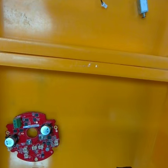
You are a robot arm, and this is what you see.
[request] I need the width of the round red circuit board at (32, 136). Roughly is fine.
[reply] 3 in.
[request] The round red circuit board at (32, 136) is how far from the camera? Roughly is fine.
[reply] 11 in.
